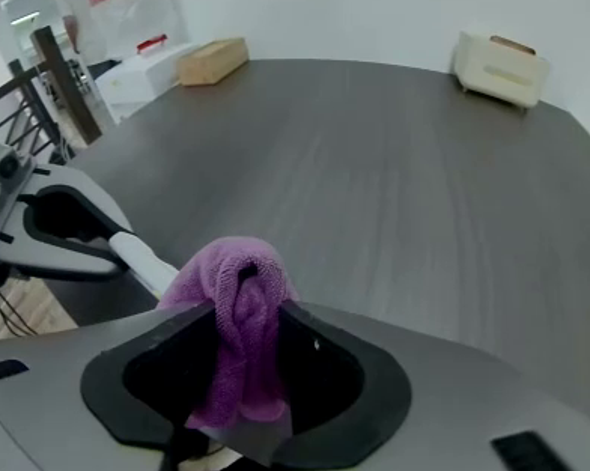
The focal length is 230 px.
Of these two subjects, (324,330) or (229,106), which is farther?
(229,106)

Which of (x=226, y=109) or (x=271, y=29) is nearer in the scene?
(x=226, y=109)

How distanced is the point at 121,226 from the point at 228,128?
26.5 cm

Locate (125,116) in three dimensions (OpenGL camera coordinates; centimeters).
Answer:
(-57.7, 39.8, -56.8)

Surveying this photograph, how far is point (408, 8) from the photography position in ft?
1.29

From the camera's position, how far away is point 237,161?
28.9 cm

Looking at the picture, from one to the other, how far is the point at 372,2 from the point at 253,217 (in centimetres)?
65.3

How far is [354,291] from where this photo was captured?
191 mm

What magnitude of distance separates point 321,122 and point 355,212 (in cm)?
19.0

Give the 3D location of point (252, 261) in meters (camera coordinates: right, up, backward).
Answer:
(-0.019, -0.012, -0.104)

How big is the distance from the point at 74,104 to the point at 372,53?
7.394 ft

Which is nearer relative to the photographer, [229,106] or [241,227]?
[241,227]

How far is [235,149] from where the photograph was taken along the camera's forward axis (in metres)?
0.30

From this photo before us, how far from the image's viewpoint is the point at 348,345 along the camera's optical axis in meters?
0.07

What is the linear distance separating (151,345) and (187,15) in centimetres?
93.1

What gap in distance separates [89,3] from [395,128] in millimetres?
866

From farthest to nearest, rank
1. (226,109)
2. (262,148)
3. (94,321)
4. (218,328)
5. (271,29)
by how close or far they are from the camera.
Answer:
(271,29)
(226,109)
(262,148)
(94,321)
(218,328)

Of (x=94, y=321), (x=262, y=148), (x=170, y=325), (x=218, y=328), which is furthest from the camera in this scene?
(x=262, y=148)

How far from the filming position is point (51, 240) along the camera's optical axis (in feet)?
0.35

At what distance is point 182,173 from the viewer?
0.905ft

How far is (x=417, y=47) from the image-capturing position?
472mm

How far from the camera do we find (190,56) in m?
0.44

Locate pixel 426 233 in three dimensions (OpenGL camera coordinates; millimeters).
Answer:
(131, -2, -221)
